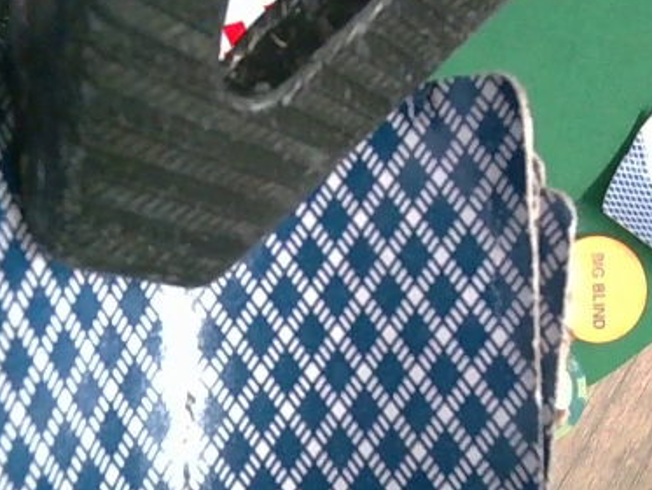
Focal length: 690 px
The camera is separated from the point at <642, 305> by 0.324 meters.
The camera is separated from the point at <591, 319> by 0.318 meters.
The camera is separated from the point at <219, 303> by 0.055 meters.
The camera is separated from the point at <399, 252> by 0.056 meters.
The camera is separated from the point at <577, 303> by 0.315 meters.
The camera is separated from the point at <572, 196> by 0.323 meters.
